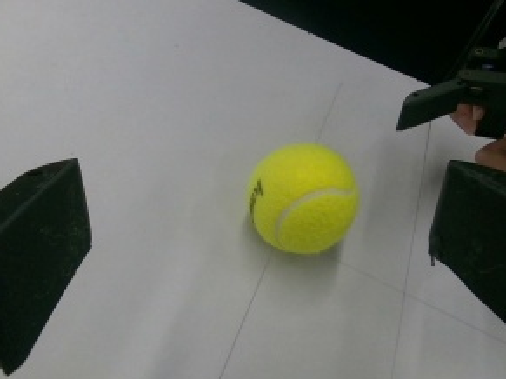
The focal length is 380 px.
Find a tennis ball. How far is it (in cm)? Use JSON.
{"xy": [301, 190], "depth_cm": 20.3}
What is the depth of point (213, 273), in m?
0.229
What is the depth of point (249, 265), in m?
0.238
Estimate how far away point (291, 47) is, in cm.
38.4
